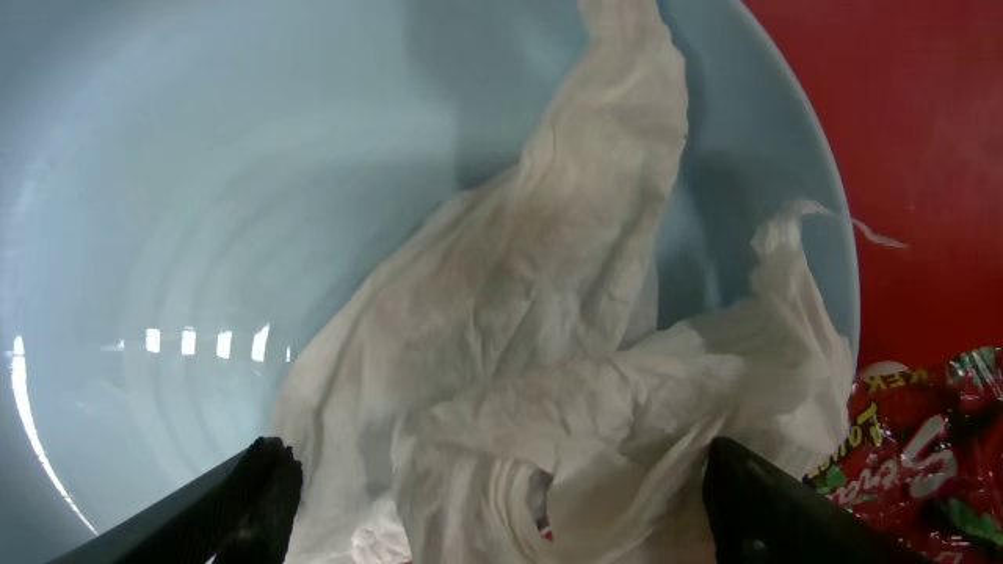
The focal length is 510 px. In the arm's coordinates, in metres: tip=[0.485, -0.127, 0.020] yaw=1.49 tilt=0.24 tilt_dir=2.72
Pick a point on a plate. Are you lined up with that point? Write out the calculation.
Plate: pixel (242, 138)
Going straight down, the gripper lands at: (496, 463)
Error right in the image ~ -0.048 m
Error up in the image ~ 0.058 m
Image right, in the arm's axes = (cos(yaw), sin(yaw)) = (cos(1.49), sin(1.49)) = (0.081, 0.997)
Image up, in the arm's axes = (-sin(yaw), cos(yaw)) = (-0.997, 0.081)
Move = error right * image right + error up * image up = -0.048 * (0.081, 0.997) + 0.058 * (-0.997, 0.081) = (-0.062, -0.043) m
Goal = tip + move = (0.485, -0.127) + (-0.062, -0.043) = (0.423, -0.170) m
Distance to move = sqrt((-0.062)**2 + (-0.043)**2) = 0.075 m
Lined up (within 0.02 m)? 0.075 >= 0.02, so no
